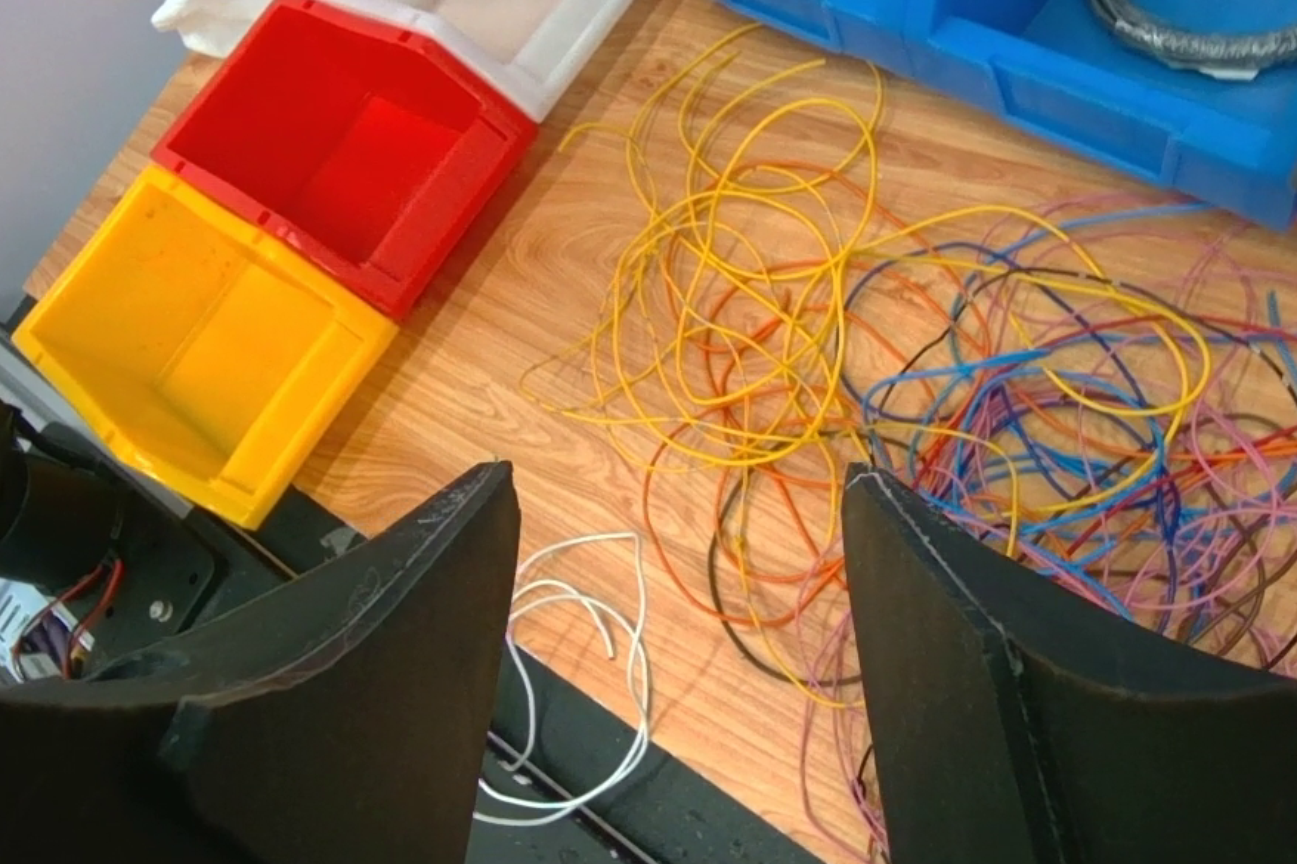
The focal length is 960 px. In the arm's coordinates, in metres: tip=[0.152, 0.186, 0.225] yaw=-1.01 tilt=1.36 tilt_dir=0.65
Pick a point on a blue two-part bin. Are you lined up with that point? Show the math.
Blue two-part bin: at (963, 12)
Spot straight below the gripper: (926, 687)
Error right in the picture ~ 0.053 m
Error up in the picture ~ 0.244 m
Picture right, in the arm's axes = (cos(yaw), sin(yaw)) = (cos(-1.01), sin(-1.01)) = (0.532, -0.847)
Picture up, in the arm's axes = (-sin(yaw), cos(yaw)) = (0.847, 0.532)
Move = error right * picture right + error up * picture up = 0.053 * (0.532, -0.847) + 0.244 * (0.847, 0.532) = (0.235, 0.085) m
Goal = tip + move = (0.152, 0.186) + (0.235, 0.085) = (0.387, 0.271) m
Length of the move = sqrt(0.235**2 + 0.085**2) = 0.250 m
Lined up (within 0.02 m)? 0.250 >= 0.02, so no
